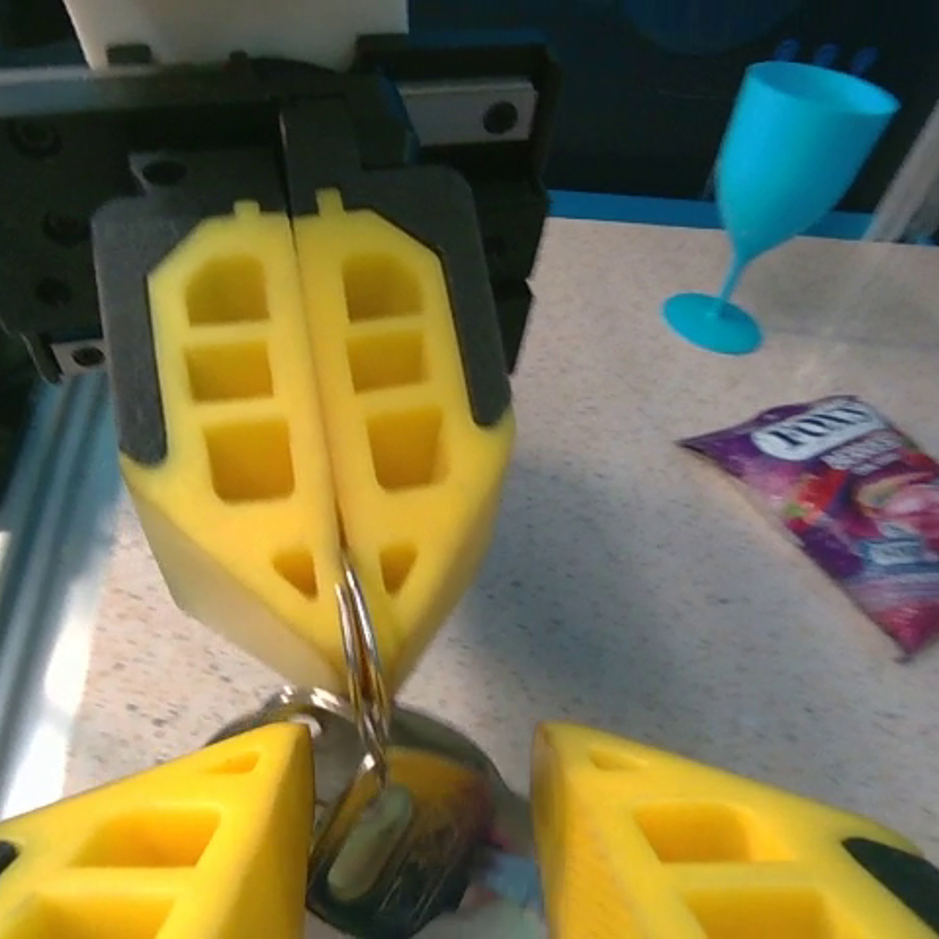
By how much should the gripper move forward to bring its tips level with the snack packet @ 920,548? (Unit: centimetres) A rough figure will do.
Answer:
26 centimetres
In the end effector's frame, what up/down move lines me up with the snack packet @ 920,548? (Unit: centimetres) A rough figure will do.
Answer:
down 13 centimetres
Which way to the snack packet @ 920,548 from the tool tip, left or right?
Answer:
right
